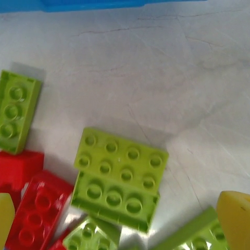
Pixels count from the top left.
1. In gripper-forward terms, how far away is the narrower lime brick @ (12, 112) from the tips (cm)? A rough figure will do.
Approx. 9 centimetres
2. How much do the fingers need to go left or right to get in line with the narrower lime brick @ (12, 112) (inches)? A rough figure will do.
3 inches left
